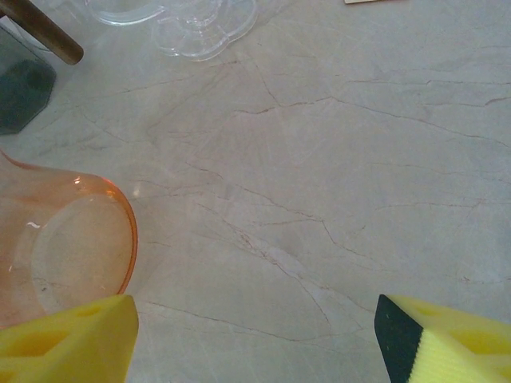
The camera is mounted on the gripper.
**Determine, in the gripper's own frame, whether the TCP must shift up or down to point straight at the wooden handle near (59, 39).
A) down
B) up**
B) up

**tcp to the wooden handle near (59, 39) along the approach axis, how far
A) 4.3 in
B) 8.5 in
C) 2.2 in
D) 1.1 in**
B) 8.5 in

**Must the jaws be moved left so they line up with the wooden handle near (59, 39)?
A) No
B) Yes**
B) Yes

